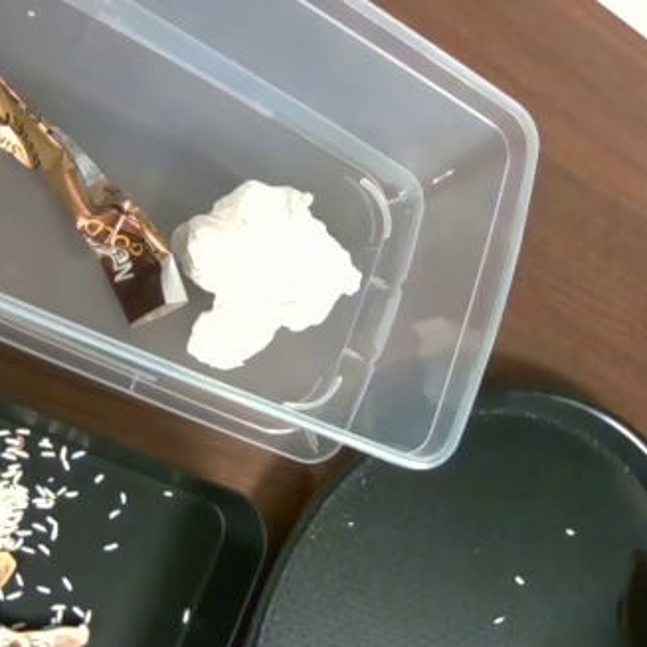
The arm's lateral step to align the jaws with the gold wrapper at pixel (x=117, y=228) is 9.2cm left.
